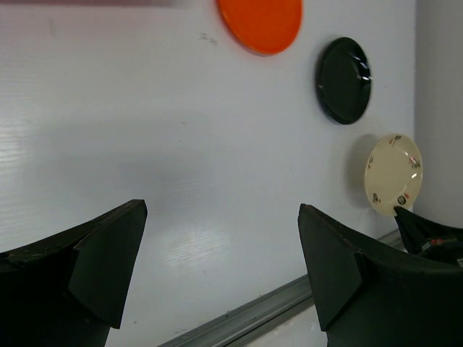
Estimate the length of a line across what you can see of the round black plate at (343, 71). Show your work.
Real size ≈ 14.8 cm
Edges: (343, 37), (343, 123)
Size in pixels = 123 − 37 = 86 px
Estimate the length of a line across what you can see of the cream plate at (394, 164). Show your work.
Real size ≈ 15.1 cm
Edges: (393, 134), (393, 215)
Size in pixels = 215 − 134 = 81 px
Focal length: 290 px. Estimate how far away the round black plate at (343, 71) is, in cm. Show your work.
Distance from the camera = focal length × real size / size in pixels = 290 × 14.8 / 86 = 49.9 cm
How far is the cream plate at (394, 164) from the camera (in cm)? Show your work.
Distance from the camera = focal length × real size / size in pixels = 290 × 15.1 / 81 = 54.1 cm
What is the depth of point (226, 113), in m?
0.387
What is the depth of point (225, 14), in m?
0.358
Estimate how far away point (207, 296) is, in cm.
39.6
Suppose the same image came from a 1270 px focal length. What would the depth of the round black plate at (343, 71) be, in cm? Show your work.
Distance from the camera = focal length × real size / size in pixels = 1270 × 14.8 / 86 = 218.6 cm
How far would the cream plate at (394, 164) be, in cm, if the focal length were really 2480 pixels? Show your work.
Distance from the camera = focal length × real size / size in pixels = 2480 × 15.1 / 81 = 462.3 cm
